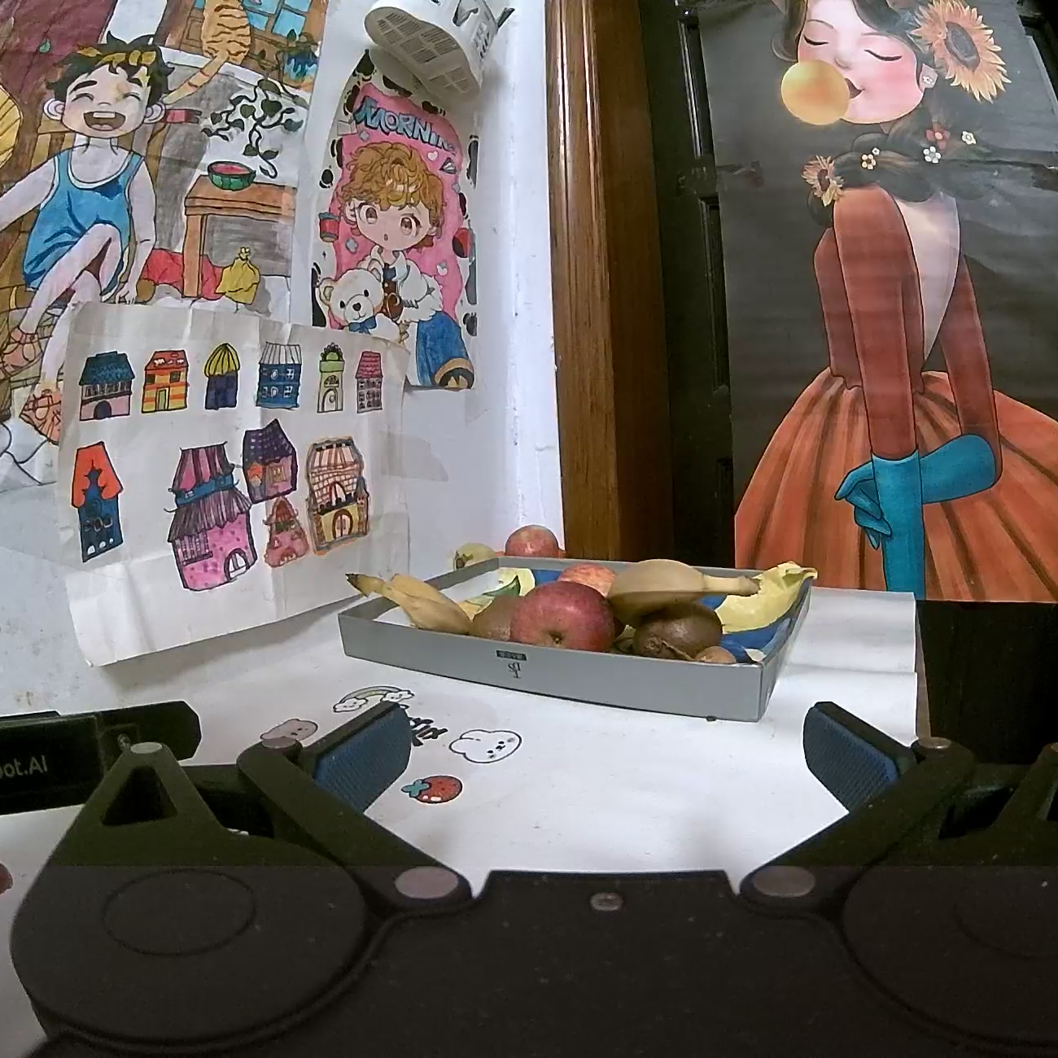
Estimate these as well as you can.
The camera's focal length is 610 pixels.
(1) Width of the red apple near column 570, row 615 please.
Solution: 1.7 inches
(2) Tell me the actual length of the red apple near column 570, row 615.
Solution: 2.7 inches
(3) Not the pixel distance, the real one: how far is the red apple near column 570, row 615 from the shallow grey tray near column 723, row 692?
Solution: 4.4 inches
